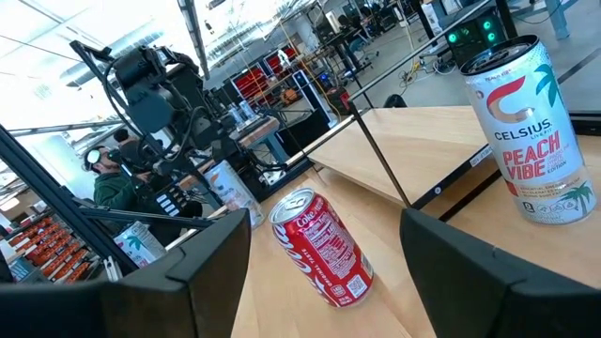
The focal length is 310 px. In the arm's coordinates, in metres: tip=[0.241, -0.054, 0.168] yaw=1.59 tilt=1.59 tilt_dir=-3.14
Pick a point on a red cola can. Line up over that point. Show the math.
Red cola can: pixel (323, 249)
Where the gripper would land: below the picture
Offset right in the picture ~ -0.052 m
Offset up in the picture ~ 0.155 m
Picture right, in the arm's axes = (cos(yaw), sin(yaw)) = (cos(1.59), sin(1.59)) = (-0.019, 1.000)
Picture up, in the arm's axes = (-sin(yaw), cos(yaw)) = (-1.000, -0.019)
Move = offset right * picture right + offset up * picture up = -0.052 * (-0.019, 1.000) + 0.155 * (-1.000, -0.019) = (-0.154, -0.055) m
Goal = tip + move = (0.241, -0.054) + (-0.154, -0.055) = (0.087, -0.109) m
Distance to move = sqrt((-0.154)**2 + (-0.055)**2) = 0.164 m
Lined up to begin with (within 0.02 m)? 0.164 >= 0.02, so no
